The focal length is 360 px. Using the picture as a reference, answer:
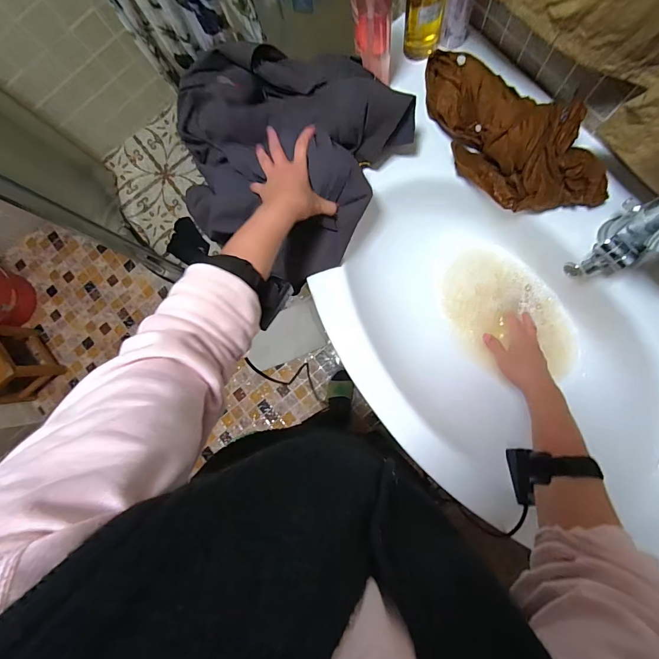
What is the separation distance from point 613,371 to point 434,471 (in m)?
0.344

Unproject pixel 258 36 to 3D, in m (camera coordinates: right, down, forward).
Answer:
(-0.109, -0.447, 0.556)

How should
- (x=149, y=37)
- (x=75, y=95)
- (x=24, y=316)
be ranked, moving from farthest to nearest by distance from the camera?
(x=24, y=316) → (x=75, y=95) → (x=149, y=37)

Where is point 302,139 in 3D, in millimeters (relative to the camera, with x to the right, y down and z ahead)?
(-39, -274, 525)

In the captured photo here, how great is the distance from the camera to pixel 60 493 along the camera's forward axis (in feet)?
0.558

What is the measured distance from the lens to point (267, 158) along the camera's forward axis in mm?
537

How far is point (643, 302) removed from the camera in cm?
54.8

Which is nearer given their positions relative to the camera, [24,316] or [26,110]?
[26,110]

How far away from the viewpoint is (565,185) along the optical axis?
503mm

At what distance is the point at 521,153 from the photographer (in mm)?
499

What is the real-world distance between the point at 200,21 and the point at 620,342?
78.6 cm

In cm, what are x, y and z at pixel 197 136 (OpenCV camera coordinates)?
(-20.5, -30.1, 56.6)

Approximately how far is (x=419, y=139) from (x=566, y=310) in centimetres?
40.2

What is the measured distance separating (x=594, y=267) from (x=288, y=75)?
50.6cm

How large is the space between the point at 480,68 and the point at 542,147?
15.0 centimetres

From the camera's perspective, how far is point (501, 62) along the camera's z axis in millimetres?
607

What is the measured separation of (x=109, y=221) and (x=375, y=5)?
158.8 cm

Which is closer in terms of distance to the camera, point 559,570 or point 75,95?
point 559,570

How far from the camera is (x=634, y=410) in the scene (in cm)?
56.4

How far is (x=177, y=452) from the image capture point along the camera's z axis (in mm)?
239

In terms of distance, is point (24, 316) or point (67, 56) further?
point (24, 316)

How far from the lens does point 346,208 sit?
54.3 centimetres

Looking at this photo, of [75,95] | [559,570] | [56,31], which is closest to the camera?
[559,570]
